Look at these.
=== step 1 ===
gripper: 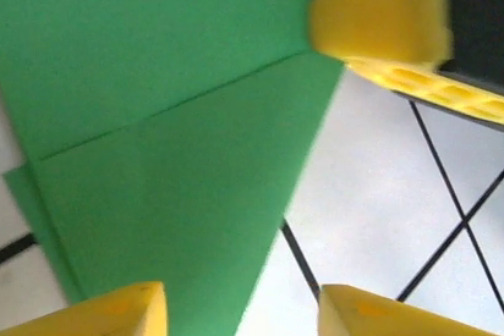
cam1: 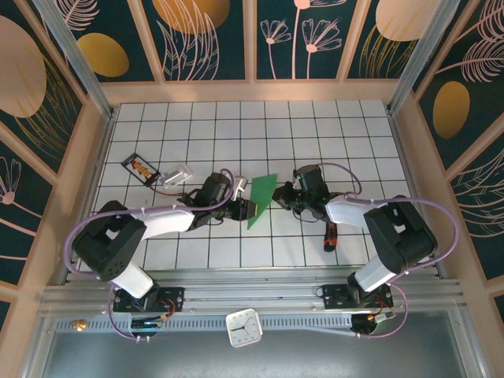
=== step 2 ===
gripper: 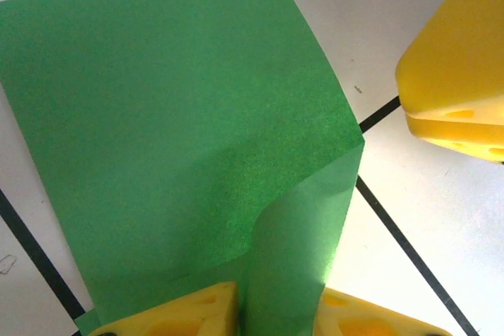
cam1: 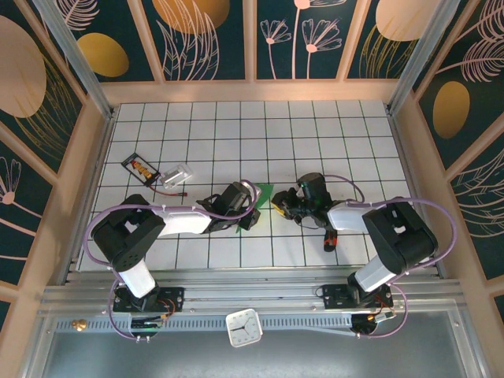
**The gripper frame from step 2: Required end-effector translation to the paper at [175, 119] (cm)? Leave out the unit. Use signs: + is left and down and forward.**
(+3.2, -4.2, +3.8)

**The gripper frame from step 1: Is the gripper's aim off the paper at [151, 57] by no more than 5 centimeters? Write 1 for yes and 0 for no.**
1

